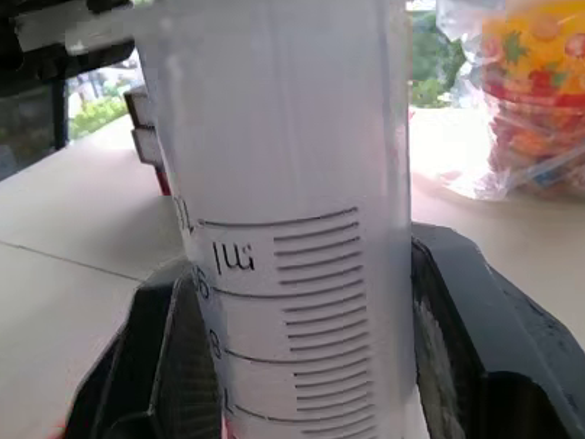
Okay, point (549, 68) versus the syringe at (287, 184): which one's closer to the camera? the syringe at (287, 184)
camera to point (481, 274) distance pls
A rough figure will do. about 7 cm
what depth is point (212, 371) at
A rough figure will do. about 9 cm
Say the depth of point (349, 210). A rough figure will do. about 7 cm
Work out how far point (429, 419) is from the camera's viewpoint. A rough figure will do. about 8 cm
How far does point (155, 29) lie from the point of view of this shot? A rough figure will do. about 7 cm
